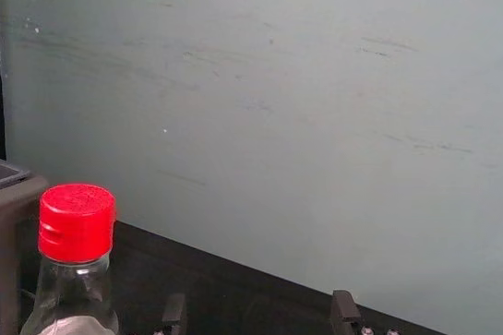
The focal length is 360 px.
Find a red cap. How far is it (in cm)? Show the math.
Location: (77, 211)
Edges: (74, 262), (79, 183)
Apparent span = √((79 - 74)² + (262 - 183)²) = 79 px
Real span ≈ 3.3 cm
Depth = focal length · real span / apparent span = 360 · 3.3 / 79 = 15.0 cm
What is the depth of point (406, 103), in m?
0.60
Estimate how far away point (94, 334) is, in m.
0.16
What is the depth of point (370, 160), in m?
0.65
